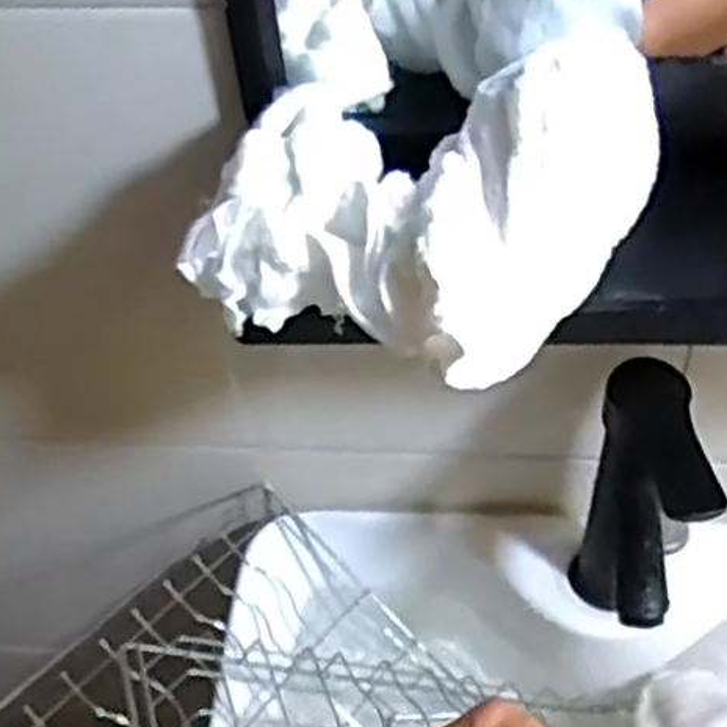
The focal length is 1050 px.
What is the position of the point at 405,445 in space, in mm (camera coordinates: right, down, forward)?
(28, 55, 695)

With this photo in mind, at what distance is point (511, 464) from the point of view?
0.69 m

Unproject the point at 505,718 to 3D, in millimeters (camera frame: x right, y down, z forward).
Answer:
(61, 153, 440)

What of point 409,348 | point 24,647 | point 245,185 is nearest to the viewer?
point 409,348

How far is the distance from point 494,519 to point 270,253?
33.7 cm

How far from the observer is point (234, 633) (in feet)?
2.15

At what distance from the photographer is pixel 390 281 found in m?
0.39

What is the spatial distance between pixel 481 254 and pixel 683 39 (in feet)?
1.37

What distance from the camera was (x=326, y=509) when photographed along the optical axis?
0.70 meters

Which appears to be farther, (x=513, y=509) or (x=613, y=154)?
(x=513, y=509)

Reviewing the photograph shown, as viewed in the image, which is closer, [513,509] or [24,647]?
[513,509]

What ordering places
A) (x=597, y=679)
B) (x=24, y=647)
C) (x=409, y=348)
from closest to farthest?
1. (x=409, y=348)
2. (x=597, y=679)
3. (x=24, y=647)

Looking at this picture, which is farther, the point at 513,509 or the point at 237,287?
the point at 513,509

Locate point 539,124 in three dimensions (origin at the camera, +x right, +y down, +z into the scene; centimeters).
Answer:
(6.5, -8.7, 39.6)

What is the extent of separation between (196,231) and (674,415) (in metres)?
0.25

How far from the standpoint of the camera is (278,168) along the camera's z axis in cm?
43.8

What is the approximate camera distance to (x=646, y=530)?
52.7 centimetres

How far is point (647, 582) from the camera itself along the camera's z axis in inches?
20.44

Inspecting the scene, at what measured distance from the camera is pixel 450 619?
0.72 metres

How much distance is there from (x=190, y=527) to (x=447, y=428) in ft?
0.68

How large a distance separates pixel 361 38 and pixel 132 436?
30.9 centimetres

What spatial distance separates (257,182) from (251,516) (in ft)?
1.12

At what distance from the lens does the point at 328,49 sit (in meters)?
0.49
